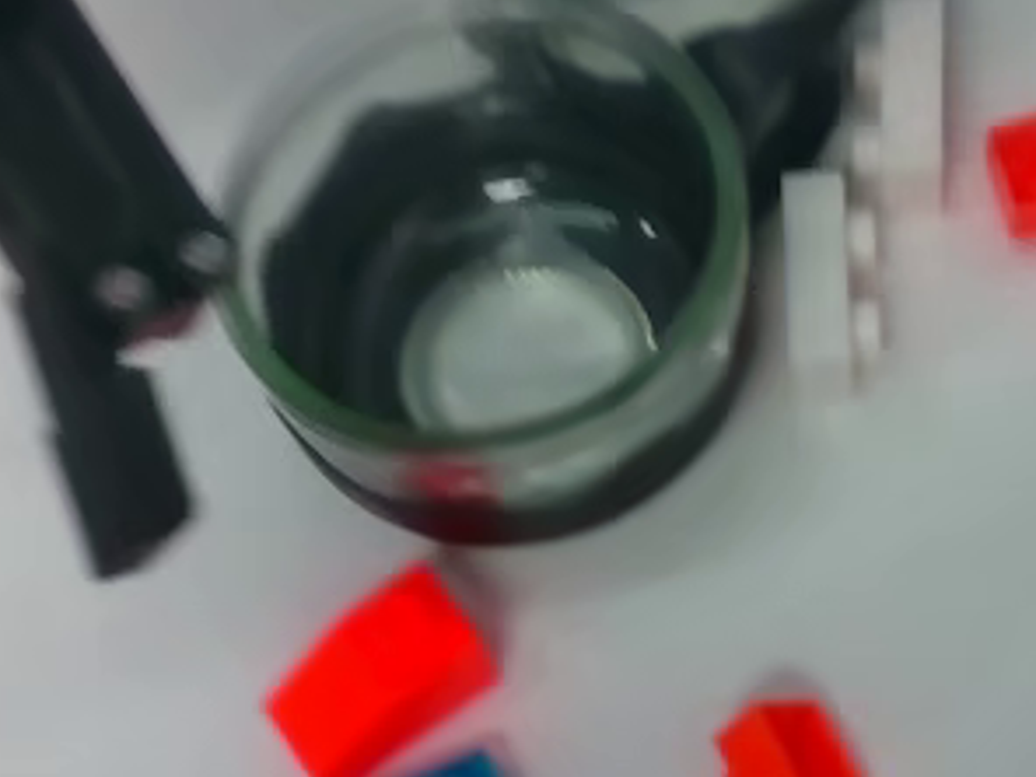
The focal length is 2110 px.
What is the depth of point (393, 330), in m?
0.333
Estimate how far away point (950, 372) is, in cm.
32.1
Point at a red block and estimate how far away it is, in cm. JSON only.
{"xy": [400, 659], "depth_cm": 29.8}
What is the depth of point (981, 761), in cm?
29.7
